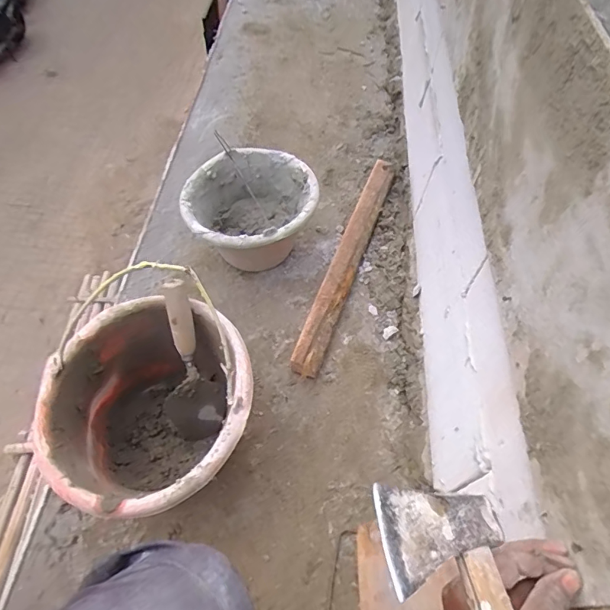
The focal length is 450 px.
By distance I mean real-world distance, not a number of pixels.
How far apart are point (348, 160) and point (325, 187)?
0.11 meters

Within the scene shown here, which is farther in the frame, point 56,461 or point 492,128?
point 56,461

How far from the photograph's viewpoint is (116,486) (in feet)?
2.26

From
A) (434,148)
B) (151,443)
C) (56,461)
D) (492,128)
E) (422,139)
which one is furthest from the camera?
(422,139)

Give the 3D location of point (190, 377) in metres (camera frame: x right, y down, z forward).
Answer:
(-0.172, 0.109, 0.684)

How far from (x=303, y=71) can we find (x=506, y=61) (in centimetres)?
94.7

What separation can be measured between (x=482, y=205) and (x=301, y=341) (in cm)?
39.0

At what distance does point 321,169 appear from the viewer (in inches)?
45.55

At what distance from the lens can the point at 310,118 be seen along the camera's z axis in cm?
127.3

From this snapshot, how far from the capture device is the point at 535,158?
468 mm

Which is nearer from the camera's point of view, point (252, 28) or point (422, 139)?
point (422, 139)

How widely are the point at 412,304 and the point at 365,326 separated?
103 mm

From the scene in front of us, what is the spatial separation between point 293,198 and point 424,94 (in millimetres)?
393

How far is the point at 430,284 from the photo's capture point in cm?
85.2

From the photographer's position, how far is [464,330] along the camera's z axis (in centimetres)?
64.2

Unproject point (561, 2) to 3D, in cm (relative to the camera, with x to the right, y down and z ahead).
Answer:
(25.3, -29.8, 44.8)

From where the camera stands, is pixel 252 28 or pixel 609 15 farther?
pixel 252 28

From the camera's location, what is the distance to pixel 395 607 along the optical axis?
1.910ft

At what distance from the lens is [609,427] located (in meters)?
0.32

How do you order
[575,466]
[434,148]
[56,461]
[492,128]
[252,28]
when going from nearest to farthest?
[575,466], [492,128], [56,461], [434,148], [252,28]

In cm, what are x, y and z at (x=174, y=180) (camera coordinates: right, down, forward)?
(-33.5, -31.9, 116.7)

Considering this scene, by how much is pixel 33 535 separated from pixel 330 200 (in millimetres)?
870

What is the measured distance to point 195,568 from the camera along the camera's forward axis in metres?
0.34
